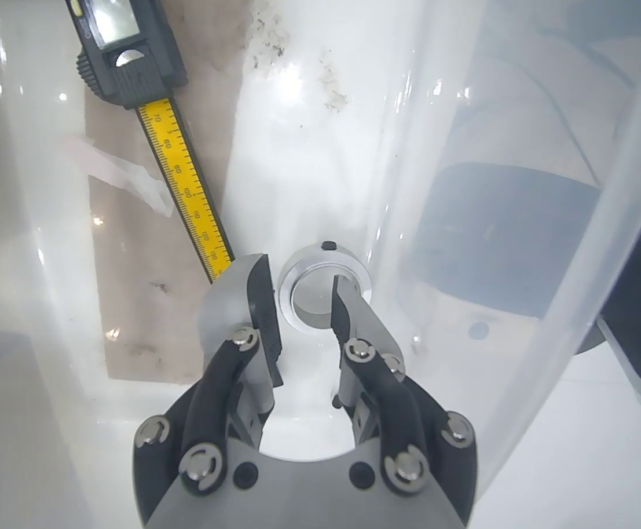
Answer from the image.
The depth of the surface at <455, 389> minus the depth of the black digital caliper at <129, 47> comes out to 4.5in.
The depth of the surface at <599, 396> minus the depth of the surface at <571, 97> comes out to 49.4in.
The depth of the surface at <588, 464> minus the depth of the surface at <299, 7> comes out to 61.9in.
The depth of the surface at <6, 288> minus the depth of the surface at <27, 7> comes out to 1.4in.
Measured in 3D, the distance from the surface at <571, 97> to the surface at <27, 7> is 9.7in.
The straight-line distance between the surface at <6, 288> and the black digital caliper at <129, 47> is 5.4in.
